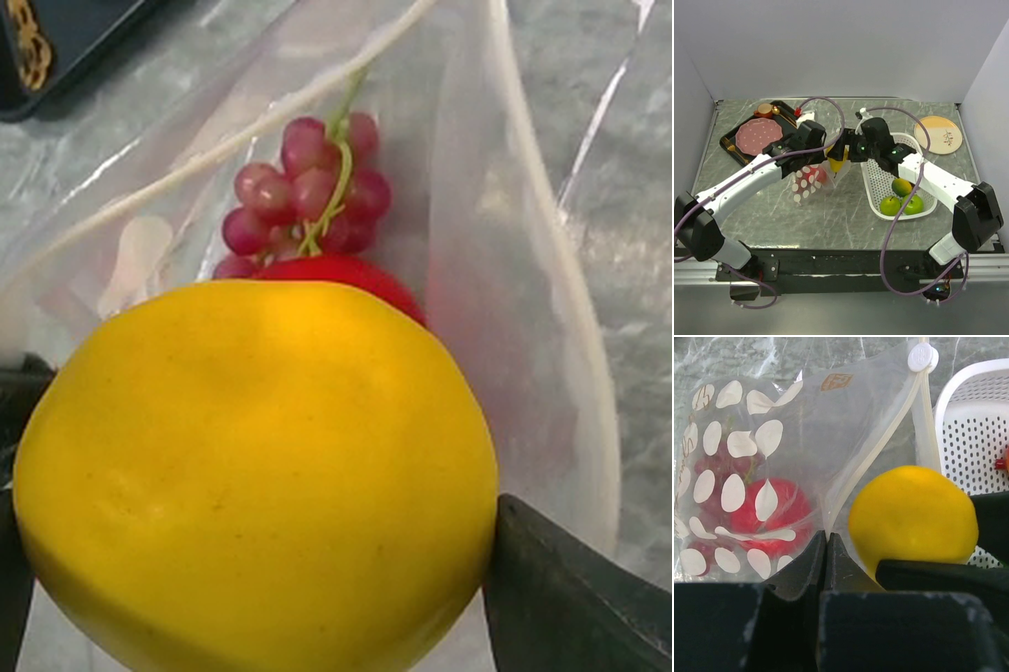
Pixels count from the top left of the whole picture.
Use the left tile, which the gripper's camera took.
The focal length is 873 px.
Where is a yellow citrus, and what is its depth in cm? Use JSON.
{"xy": [255, 489], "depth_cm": 11.5}
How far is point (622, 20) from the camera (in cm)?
29.0
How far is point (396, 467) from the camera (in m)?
0.119
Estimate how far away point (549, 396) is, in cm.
30.2
